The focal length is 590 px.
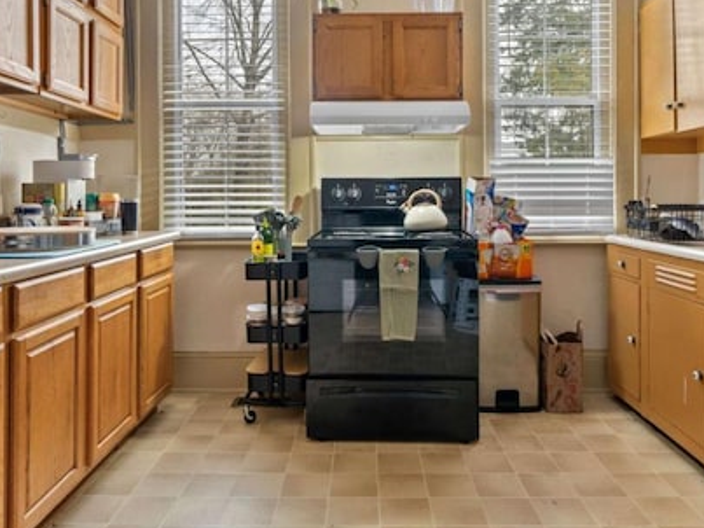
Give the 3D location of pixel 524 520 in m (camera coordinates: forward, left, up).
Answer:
(2.02, -0.58, -0.86)

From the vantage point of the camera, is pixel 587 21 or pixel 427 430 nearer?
pixel 427 430

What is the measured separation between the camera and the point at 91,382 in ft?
7.23

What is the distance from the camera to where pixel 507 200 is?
3101mm

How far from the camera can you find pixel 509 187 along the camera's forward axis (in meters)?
3.30

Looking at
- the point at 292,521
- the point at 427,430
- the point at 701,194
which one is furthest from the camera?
the point at 701,194

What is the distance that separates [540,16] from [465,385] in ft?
6.84

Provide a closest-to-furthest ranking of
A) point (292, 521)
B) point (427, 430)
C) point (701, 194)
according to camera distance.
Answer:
point (292, 521)
point (427, 430)
point (701, 194)

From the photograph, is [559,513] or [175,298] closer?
[559,513]

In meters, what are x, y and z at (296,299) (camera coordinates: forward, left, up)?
(3.09, 0.29, -0.18)

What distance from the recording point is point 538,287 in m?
2.98

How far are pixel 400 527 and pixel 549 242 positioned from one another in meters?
1.87

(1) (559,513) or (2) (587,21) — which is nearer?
(1) (559,513)

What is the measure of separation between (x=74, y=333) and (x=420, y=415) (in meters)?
1.46

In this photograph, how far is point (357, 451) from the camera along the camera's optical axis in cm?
258

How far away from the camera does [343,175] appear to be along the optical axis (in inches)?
130

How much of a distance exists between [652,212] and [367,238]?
4.67 feet

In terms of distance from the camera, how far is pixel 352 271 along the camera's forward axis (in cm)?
261

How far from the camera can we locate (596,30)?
3.21 m

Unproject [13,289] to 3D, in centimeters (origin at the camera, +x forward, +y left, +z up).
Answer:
(168, 96, -7)

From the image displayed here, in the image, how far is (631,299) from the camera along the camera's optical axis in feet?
9.49

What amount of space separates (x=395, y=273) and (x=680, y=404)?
51.2 inches

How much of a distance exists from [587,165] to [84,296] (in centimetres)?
266
